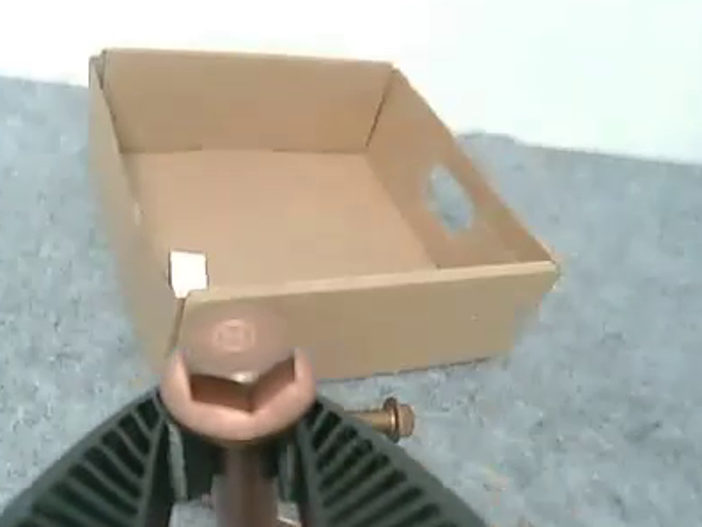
direct distance the copper hex-head bolt at pixel (236,385)–the spot at pixel (15,272) ... 29cm
closer to camera (the copper hex-head bolt at pixel (236,385) vs the spot at pixel (192,2)) ... The copper hex-head bolt at pixel (236,385)
Distance (the spot at pixel (15,251), the spot at pixel (192,2)) ... 20cm
the spot at pixel (15,272) depth from viewpoint ... 37cm
camera range to the spot at pixel (15,251) ... 38cm
the spot at pixel (153,212) z distance from camera ... 43cm
depth of the spot at pixel (369,151) ... 53cm
the spot at pixel (73,341) z-depth ... 35cm
